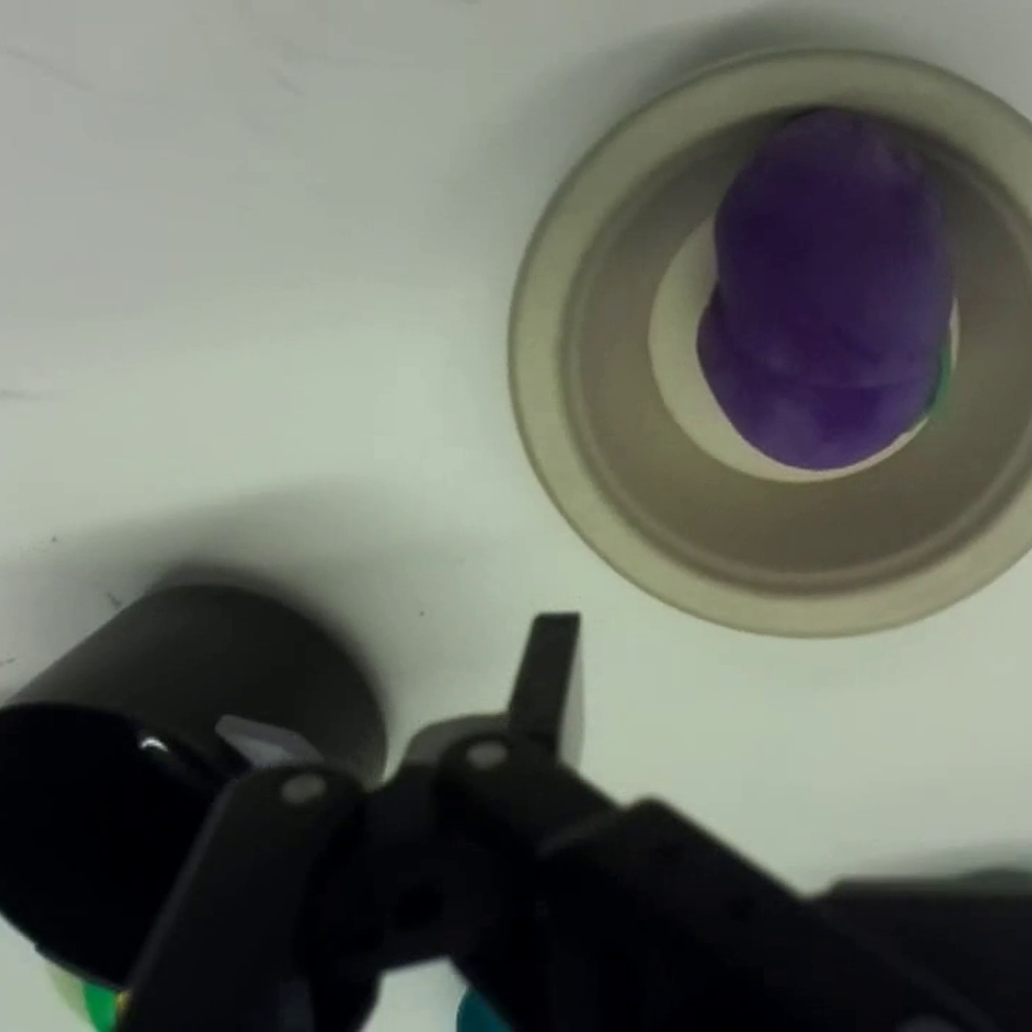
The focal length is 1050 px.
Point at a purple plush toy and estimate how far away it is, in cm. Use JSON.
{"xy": [824, 324], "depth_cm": 23.4}
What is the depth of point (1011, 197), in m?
0.26
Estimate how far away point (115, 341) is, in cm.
32.8
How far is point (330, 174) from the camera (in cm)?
29.8
